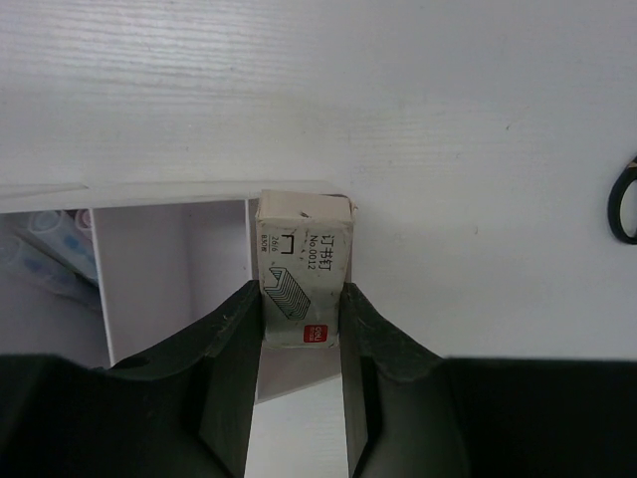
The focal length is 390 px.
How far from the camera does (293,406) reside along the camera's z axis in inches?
11.02

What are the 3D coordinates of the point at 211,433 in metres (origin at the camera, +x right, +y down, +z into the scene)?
(-0.020, 0.037, 0.075)

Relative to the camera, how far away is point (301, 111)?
0.768ft

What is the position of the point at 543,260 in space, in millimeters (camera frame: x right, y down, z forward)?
(159, 11, 267)

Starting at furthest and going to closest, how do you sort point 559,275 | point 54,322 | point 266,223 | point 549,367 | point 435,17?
point 559,275 > point 435,17 > point 54,322 > point 266,223 > point 549,367

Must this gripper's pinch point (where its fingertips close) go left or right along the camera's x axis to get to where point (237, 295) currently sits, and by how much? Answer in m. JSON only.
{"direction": "left", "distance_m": 0.019}

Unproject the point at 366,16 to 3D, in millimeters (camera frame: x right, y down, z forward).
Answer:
(30, -133, 225)

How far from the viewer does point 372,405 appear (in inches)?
2.64

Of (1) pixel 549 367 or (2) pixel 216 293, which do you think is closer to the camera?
(1) pixel 549 367

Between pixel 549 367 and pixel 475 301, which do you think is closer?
pixel 549 367

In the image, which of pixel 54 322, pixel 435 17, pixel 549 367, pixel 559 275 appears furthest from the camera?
pixel 559 275

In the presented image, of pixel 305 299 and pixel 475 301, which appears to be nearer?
pixel 305 299

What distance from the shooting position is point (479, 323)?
0.28 m

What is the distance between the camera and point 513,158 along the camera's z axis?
25.0 centimetres

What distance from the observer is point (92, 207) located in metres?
0.13

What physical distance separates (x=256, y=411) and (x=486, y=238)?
20.1cm

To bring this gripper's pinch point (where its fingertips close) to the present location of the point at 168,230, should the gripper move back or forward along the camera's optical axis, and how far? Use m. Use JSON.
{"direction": "forward", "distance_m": 0.058}

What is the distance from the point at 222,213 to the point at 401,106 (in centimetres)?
12.8

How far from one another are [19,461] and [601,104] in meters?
0.32

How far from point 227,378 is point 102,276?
7.4 centimetres

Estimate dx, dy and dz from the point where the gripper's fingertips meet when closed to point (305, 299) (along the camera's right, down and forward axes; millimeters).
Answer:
(2, 2, -14)

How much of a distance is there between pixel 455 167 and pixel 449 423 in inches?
9.15

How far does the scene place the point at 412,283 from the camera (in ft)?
0.87

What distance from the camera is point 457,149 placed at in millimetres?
246

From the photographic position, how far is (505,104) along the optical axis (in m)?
0.24

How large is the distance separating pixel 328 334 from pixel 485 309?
0.569ft

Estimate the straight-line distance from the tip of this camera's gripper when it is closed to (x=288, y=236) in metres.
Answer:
0.03
